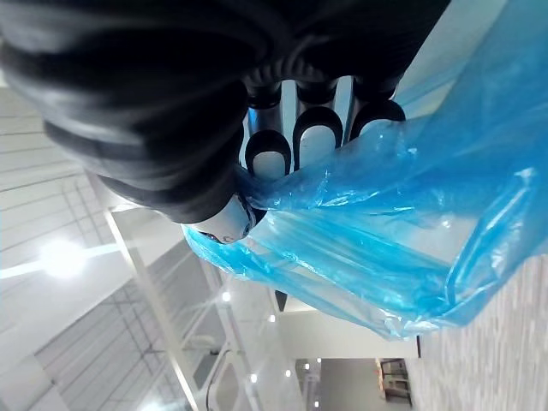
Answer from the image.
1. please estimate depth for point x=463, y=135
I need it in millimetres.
80
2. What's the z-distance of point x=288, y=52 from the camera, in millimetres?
62
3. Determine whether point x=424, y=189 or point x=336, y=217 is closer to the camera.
point x=424, y=189
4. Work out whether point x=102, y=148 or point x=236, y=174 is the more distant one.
point x=236, y=174
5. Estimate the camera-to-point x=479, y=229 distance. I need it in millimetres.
91
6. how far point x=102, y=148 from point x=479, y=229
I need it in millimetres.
116
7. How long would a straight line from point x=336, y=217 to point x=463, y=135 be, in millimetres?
50
